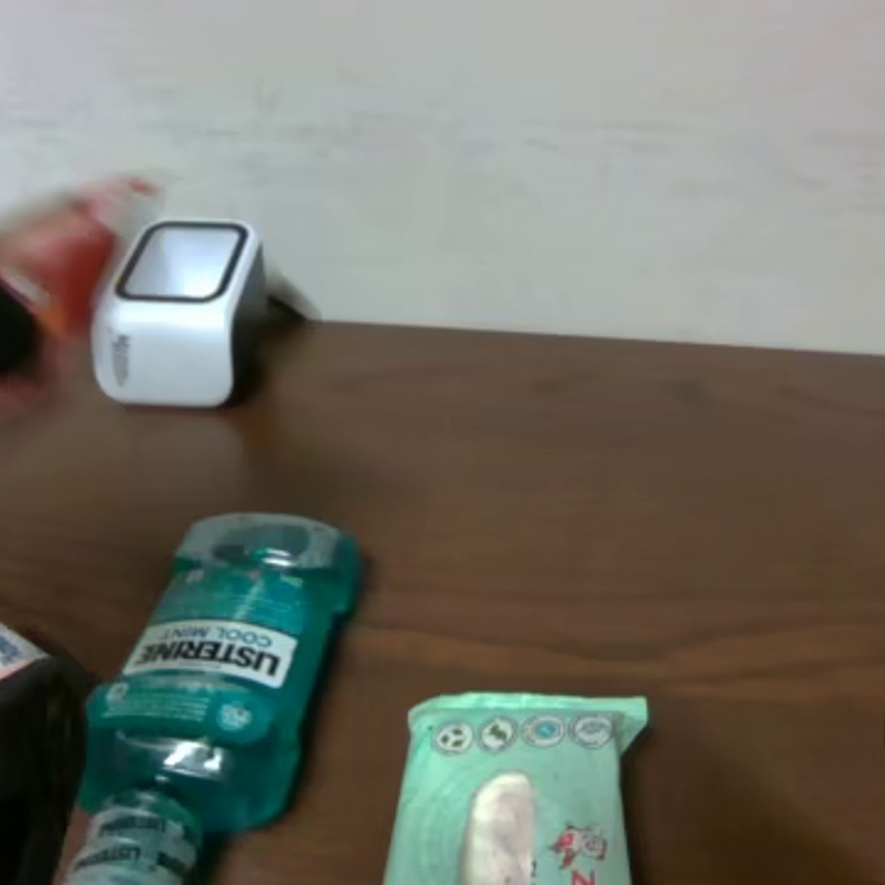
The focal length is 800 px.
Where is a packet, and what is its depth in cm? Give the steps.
Pixel: (510, 802)
Edge pixels: (401, 789), (618, 789)
Apparent size = 618 - 401 = 217 px
Physical size ≈ 6.5 cm
Depth = focal length * physical size / apparent size = 800 * 6.5 / 217 = 24.0 cm
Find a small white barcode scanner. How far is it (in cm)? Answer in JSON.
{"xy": [180, 308], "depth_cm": 47.6}
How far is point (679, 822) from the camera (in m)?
0.262
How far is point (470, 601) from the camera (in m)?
0.354
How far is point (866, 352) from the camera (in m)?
0.591
